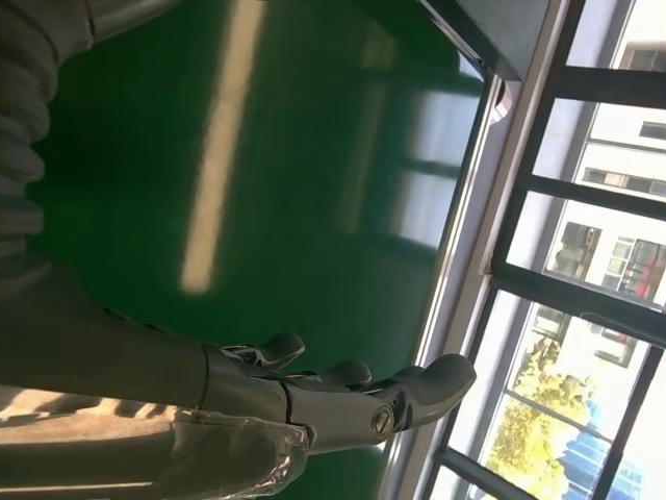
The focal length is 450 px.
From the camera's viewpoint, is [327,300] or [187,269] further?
[327,300]

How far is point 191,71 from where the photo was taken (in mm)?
375

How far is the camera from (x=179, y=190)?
395 millimetres

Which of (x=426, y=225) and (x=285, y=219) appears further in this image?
(x=426, y=225)

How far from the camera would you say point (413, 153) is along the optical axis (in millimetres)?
652

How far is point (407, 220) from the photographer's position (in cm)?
68.7

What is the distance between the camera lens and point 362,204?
1.951 feet

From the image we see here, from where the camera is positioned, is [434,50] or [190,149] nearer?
[190,149]

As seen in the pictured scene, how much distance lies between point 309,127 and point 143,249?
8.51 inches

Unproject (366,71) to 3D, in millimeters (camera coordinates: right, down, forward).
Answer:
(41, -212, 531)

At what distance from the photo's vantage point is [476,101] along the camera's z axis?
0.753m

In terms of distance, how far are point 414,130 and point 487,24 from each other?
16.0cm

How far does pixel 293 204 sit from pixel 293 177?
30 millimetres

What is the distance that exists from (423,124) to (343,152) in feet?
0.567

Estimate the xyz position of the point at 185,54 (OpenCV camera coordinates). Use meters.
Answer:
(-0.118, -0.158, 0.367)

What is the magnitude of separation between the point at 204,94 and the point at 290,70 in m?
0.102

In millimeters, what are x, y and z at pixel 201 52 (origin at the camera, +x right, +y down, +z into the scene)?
(-109, -164, 376)

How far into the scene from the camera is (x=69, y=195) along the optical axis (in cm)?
33.2

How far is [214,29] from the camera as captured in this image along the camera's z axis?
379 mm

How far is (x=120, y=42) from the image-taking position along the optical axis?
1.076ft

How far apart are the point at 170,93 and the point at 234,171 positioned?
92 mm
